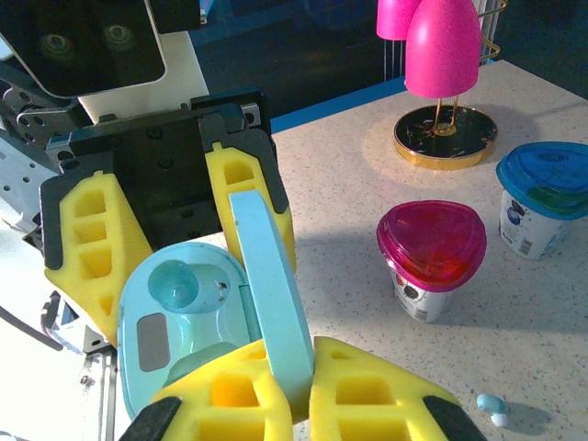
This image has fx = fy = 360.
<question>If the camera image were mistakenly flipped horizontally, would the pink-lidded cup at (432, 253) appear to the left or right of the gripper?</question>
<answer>Left</answer>
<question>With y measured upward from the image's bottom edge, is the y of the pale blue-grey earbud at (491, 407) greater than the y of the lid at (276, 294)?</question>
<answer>No</answer>
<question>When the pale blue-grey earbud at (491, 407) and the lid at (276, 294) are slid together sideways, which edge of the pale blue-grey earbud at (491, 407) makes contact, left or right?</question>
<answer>Left</answer>
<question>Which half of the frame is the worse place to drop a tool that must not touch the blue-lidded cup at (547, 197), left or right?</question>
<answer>Right</answer>
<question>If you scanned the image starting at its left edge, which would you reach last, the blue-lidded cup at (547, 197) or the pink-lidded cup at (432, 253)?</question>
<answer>The blue-lidded cup</answer>
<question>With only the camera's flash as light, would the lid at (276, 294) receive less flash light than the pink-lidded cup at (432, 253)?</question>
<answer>No</answer>
